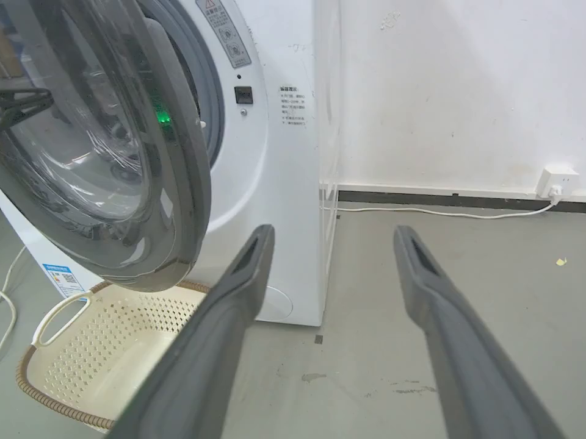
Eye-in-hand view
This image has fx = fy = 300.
1. Could you estimate how far the surface at (296,363) is from the camera in cm? Format: JSON
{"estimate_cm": 59.1}
2. What's the length of the vector from the surface at (317,370) to the washing machine @ (279,183) in cm? Format: JSON
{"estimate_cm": 37.7}
3. Locate a grey label and estimate the distance from the camera (cm). Format: JSON
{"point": [223, 29], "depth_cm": 35.3}
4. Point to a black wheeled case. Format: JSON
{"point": null}
